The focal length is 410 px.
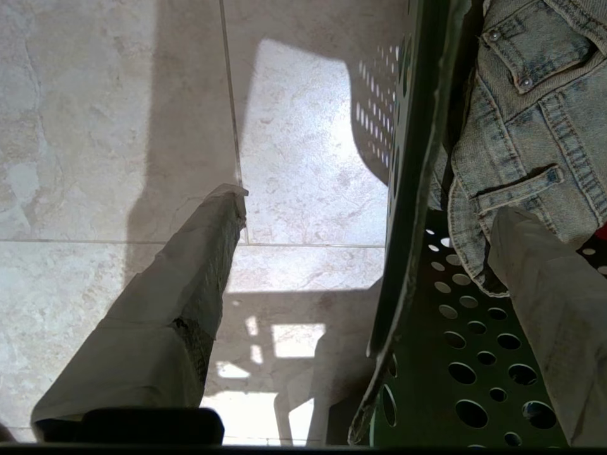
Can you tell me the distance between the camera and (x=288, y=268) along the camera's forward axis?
1.697ft

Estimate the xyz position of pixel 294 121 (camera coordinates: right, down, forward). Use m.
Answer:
(-0.010, -0.115, 0.446)

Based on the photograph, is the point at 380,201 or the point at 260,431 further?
the point at 260,431

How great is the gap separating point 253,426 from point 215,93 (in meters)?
0.49

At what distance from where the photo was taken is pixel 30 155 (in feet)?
1.65

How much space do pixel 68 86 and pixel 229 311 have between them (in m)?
0.32

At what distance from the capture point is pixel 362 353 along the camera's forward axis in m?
0.55

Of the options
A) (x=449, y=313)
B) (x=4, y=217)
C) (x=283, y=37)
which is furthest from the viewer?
(x=4, y=217)

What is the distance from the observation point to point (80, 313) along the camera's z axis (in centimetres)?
59.2

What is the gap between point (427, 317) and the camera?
1.011 ft

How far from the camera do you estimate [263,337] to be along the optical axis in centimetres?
56.5

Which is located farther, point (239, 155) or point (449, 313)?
point (239, 155)

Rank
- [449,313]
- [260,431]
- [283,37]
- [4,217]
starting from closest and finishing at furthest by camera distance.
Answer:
[449,313], [283,37], [4,217], [260,431]

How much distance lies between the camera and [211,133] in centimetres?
46.3

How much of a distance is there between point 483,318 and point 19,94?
530mm

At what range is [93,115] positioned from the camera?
0.47 m

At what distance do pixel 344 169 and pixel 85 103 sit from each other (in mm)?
296

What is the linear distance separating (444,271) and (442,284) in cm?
1.8

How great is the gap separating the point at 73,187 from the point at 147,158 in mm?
106

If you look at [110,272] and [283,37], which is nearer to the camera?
[283,37]

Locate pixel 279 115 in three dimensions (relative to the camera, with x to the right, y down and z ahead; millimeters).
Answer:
(-26, -121, 445)

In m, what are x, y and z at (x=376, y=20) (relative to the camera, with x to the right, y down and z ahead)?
(0.071, -0.203, 0.399)

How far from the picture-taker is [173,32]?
1.407 feet
